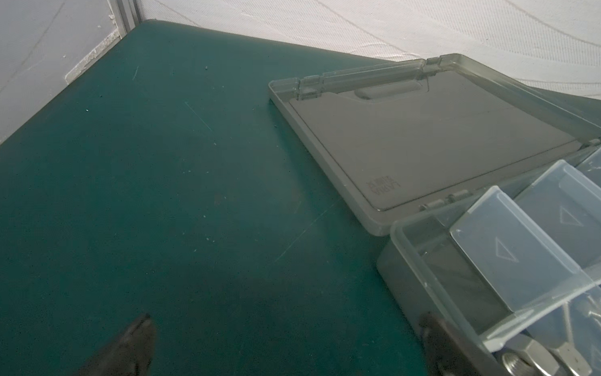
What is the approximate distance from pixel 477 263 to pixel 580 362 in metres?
0.063

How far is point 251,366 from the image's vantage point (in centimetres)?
15.0

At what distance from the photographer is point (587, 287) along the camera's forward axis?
14.2 cm

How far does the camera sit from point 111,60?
306 mm

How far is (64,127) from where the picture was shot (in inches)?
9.18

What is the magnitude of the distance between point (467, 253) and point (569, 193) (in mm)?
82

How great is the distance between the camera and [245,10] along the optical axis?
15.01 inches

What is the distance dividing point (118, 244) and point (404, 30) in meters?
0.414

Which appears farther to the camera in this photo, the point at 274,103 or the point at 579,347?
the point at 274,103

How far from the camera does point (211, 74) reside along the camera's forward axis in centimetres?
31.3

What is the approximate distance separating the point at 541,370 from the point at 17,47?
1.580 feet

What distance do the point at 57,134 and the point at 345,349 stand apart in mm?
283

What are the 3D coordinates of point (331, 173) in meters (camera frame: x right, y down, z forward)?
(0.023, -0.011, 0.216)

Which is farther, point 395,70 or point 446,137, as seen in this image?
point 395,70

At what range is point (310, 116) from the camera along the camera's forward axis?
280 mm

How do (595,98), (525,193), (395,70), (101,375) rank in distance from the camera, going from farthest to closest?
(595,98) > (395,70) > (525,193) > (101,375)

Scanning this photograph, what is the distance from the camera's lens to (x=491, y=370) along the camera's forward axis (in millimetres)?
71

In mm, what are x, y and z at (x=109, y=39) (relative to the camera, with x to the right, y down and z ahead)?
(-284, -206, 380)

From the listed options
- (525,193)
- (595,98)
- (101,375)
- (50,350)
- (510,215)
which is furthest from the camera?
(595,98)

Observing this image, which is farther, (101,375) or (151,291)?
(151,291)

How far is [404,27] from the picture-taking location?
0.377m

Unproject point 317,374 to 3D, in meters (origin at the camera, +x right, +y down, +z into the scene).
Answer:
(0.009, 0.095, 0.153)

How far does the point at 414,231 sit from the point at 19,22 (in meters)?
0.413
